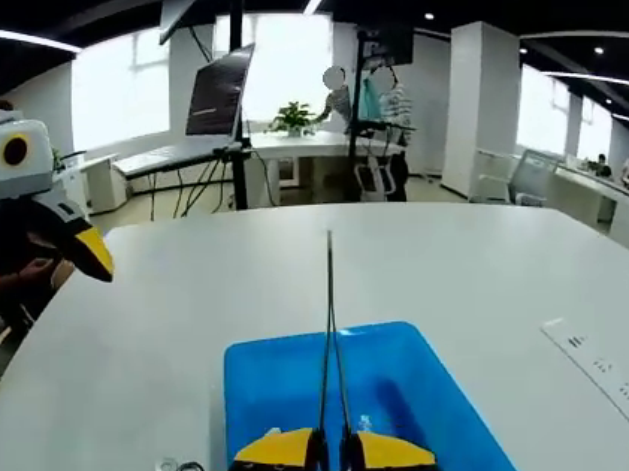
From the point at (532, 117), how far is the point at (544, 213) in feet? Round it.
About 15 feet
depth of the point at (426, 53)
I need it in feet. Round it.
About 13 feet
As seen in the photo, which lies farther from the camera: the point at (532, 117) or the point at (544, 213)?
The point at (532, 117)
